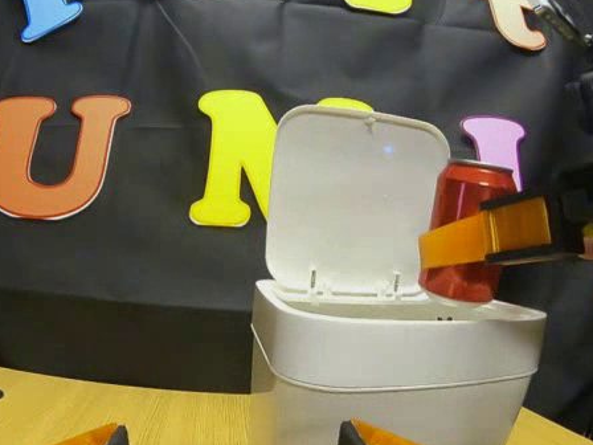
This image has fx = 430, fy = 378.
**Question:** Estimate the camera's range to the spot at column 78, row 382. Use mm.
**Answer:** 659 mm

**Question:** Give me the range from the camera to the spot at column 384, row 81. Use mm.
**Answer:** 817 mm

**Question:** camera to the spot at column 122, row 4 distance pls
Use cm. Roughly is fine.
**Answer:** 73 cm

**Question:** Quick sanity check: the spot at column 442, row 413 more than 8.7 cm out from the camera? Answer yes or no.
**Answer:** yes

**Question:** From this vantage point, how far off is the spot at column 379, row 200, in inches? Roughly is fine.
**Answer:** 16 in

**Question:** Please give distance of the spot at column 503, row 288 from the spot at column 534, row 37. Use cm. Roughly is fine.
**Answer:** 72 cm

